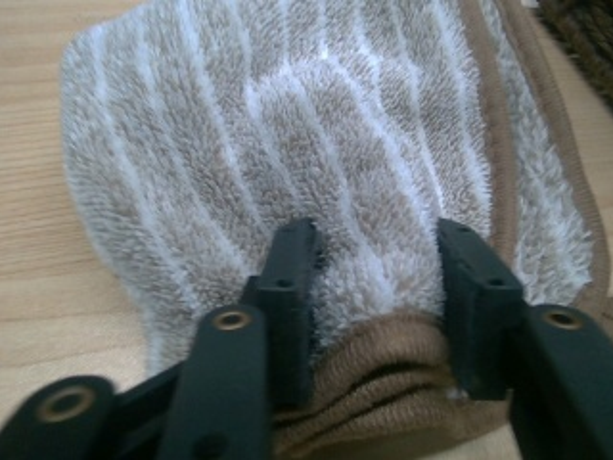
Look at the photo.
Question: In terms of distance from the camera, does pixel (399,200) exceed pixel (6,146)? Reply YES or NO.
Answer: NO

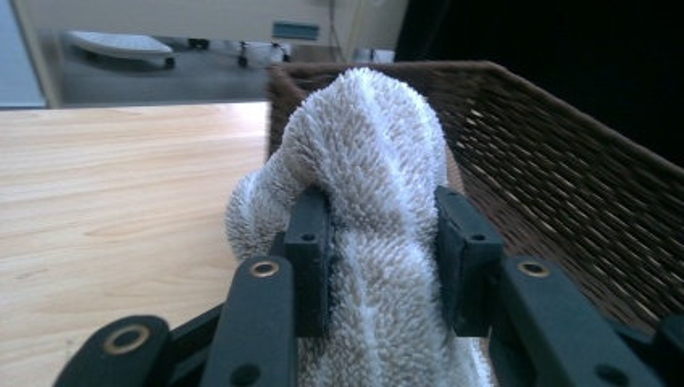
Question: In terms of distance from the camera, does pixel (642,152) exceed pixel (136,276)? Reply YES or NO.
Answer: YES

